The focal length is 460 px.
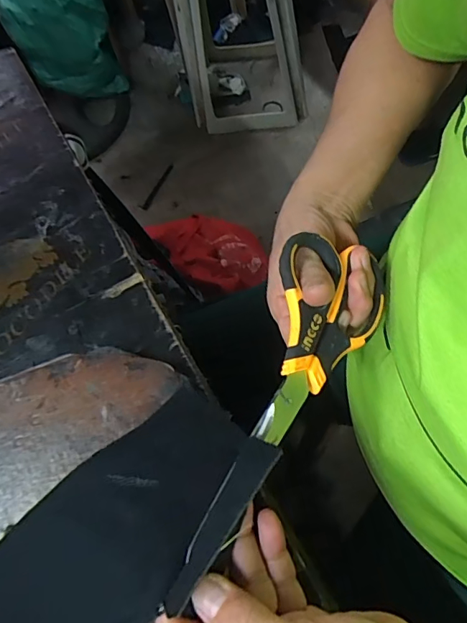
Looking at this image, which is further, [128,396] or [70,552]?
[128,396]

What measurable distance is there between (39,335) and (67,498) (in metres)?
0.14

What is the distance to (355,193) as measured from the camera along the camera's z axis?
34.2 centimetres

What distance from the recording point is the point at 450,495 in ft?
0.93

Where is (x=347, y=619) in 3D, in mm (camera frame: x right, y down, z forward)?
(50, 129, 199)

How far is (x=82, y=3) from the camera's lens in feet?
4.15

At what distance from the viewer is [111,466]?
9.63 inches

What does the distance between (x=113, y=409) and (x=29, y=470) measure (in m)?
0.05

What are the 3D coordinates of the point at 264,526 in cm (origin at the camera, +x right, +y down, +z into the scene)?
(1.9, 11.0, 24.8)

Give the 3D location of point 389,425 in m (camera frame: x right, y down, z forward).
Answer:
(0.111, 0.078, 0.312)

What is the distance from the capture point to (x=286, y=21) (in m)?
1.10

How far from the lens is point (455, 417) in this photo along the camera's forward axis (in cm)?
23.8

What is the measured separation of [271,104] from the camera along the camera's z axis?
1417mm

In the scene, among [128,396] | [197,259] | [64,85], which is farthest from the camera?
[64,85]

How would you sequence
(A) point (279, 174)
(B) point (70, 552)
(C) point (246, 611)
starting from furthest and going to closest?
1. (A) point (279, 174)
2. (B) point (70, 552)
3. (C) point (246, 611)

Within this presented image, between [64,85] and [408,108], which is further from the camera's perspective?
[64,85]

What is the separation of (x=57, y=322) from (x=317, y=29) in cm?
154.1

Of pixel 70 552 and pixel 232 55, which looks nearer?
pixel 70 552

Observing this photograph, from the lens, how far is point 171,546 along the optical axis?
0.23 m

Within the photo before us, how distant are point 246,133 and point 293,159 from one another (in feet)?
0.60

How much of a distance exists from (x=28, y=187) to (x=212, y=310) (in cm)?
24.9

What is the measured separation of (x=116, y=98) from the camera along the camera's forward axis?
1.54 m

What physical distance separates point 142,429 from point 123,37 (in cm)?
162.4
